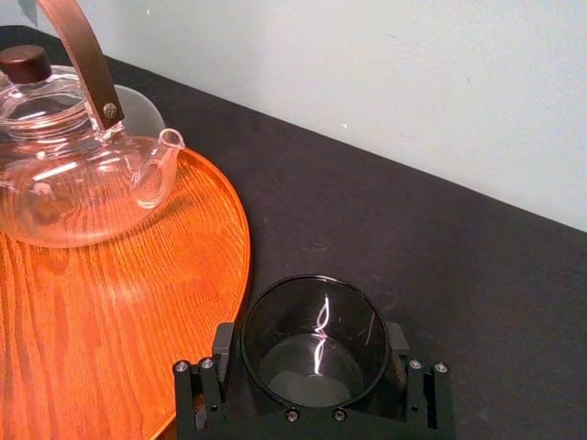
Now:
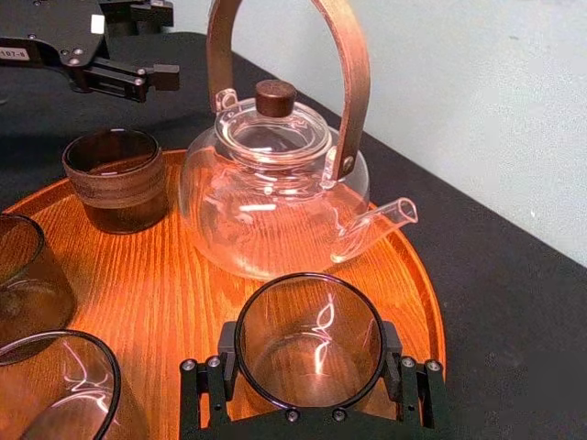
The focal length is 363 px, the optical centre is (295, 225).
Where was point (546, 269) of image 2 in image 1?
[356, 168]
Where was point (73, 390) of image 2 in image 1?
out of view
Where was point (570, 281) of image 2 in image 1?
[375, 173]
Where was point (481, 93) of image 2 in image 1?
[269, 26]
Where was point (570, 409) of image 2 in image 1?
[363, 270]
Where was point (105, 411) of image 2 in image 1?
out of view
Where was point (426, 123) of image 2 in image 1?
[240, 66]
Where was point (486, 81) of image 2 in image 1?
[268, 12]
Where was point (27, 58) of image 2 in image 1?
out of view
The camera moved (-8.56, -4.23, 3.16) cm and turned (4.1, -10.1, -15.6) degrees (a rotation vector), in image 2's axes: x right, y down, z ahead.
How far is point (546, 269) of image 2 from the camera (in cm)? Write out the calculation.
Match in image 1: (356, 168)
Lens distortion: small
With the camera's turn undone = (356, 168) rotated by (-4.1, 10.1, 15.6) degrees = (433, 220)
Disparity in x = 433 - 546 = -113 px
Pixels from centre = 433 - 295 = 138 px
Depth = (focal length * move right - pixels from centre * move ahead) / disparity = (363 * (-8.56) - 138 * 3.16) / (-113) = (-3107.28 - 436.08) / (-113) = -3543.36 / (-113) = 31.4 cm
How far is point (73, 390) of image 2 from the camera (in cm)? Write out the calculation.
Match in image 1: out of view, so can't triangulate
Depth: about 19.4 cm
